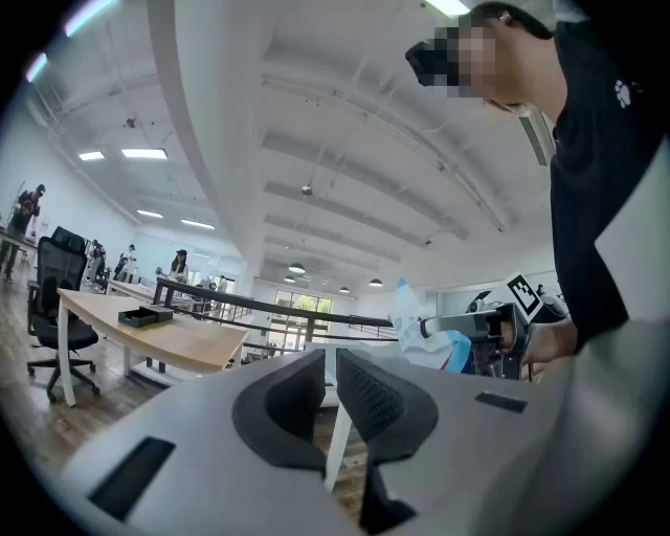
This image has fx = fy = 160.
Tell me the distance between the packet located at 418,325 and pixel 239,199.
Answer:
about 10.8 feet
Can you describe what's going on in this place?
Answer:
This is a fisheye view of a bright, open workspace with a white ceiling, tables and a black office chair. A person in a dark top with something black worn over the face leans in at the right, near a handheld device and a blue and white item. A few other figures and some equipment are visible in the background.
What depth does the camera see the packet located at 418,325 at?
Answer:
about 0.5 feet
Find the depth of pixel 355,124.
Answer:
about 6.4 feet
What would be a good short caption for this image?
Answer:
Gripper's-eye view of a bright, busy workspace
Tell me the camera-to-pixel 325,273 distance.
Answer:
about 23.9 feet
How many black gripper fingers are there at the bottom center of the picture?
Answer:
Two
